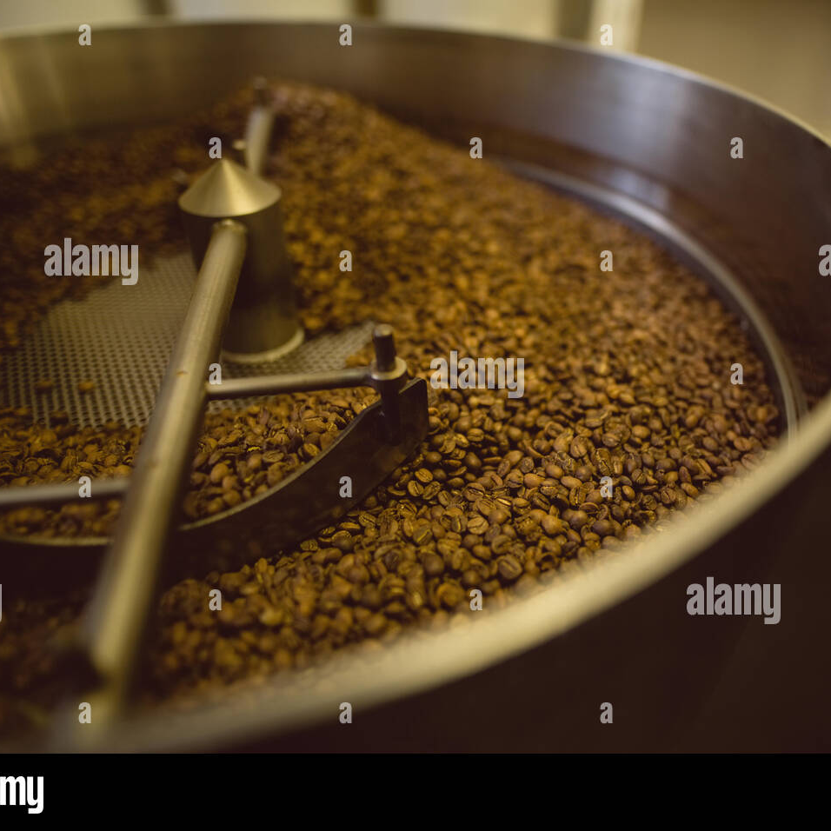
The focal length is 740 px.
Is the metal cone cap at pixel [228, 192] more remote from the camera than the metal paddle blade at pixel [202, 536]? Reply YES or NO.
YES

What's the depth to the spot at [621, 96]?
63.0 cm

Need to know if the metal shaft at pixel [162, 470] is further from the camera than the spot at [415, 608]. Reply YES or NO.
NO

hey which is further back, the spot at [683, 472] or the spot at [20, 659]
The spot at [683, 472]

